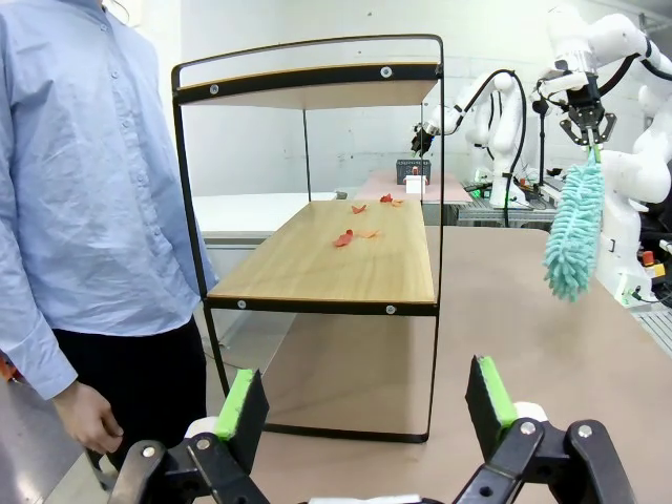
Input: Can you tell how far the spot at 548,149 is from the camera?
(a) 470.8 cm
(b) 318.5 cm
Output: b
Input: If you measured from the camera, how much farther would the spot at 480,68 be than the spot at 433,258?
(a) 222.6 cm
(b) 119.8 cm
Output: a
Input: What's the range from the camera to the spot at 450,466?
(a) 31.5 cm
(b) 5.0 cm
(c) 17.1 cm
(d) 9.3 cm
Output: a
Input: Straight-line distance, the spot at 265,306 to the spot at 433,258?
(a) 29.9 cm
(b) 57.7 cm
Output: b
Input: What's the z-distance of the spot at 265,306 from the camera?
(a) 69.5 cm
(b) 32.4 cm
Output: b
